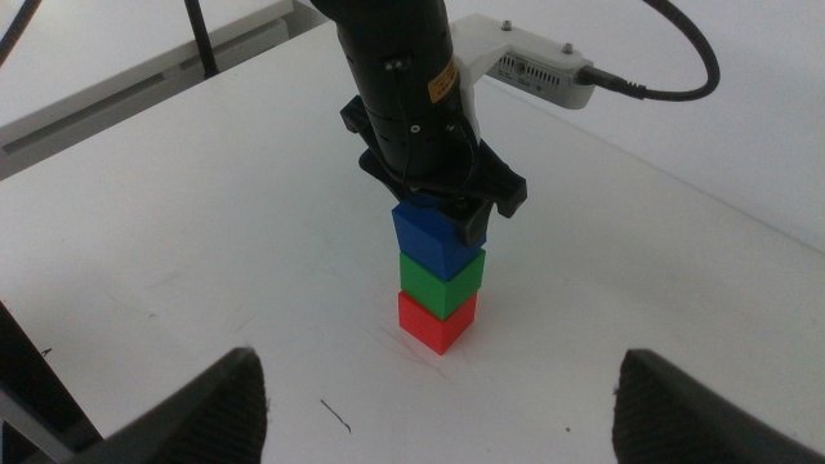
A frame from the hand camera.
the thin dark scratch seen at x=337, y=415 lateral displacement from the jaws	left 7.0 cm
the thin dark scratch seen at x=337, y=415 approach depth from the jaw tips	29.8 cm
